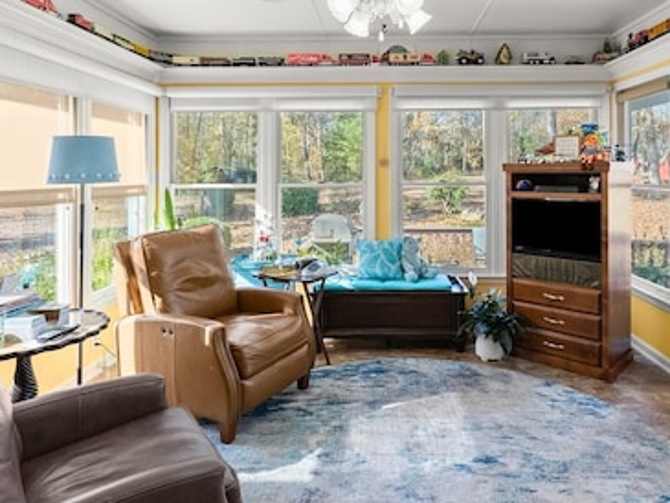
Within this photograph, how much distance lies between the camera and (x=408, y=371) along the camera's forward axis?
151 inches

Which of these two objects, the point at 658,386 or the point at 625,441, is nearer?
the point at 625,441

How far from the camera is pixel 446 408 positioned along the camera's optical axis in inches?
126

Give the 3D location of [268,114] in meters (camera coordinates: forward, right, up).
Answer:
(4.74, -0.54, 1.14)

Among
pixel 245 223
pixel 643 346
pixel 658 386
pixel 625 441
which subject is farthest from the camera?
pixel 245 223

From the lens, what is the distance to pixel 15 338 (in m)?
2.43

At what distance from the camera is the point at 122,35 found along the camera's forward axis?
13.8ft

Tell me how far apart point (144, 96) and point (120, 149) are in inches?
19.5

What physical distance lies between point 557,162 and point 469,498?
93.0 inches

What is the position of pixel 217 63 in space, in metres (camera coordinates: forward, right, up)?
(4.62, -0.94, 1.53)

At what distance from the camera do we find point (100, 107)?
4012 mm

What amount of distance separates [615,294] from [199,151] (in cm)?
344

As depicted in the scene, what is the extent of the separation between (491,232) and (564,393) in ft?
5.45

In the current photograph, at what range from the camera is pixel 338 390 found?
355 centimetres

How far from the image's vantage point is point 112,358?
414 centimetres

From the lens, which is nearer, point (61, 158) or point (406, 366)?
point (61, 158)

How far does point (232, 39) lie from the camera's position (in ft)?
15.2

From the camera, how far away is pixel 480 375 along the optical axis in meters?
3.72

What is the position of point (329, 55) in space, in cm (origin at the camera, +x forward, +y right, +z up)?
(453, -4, 158)

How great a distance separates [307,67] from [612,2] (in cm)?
228

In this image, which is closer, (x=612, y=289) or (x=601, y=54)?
(x=612, y=289)

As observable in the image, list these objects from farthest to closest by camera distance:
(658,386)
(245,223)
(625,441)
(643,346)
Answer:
(245,223) → (643,346) → (658,386) → (625,441)

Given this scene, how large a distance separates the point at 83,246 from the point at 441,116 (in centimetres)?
285
